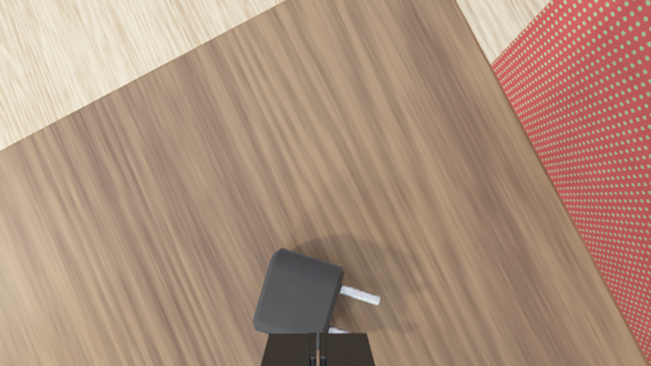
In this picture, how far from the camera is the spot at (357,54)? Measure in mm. 198 mm.
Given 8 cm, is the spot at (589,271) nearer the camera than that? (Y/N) N.
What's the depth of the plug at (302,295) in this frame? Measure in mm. 176 mm.
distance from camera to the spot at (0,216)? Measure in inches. 8.3 in.
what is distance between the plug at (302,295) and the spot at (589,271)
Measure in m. 0.128 m.
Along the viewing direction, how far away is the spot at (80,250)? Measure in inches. 8.1 in.
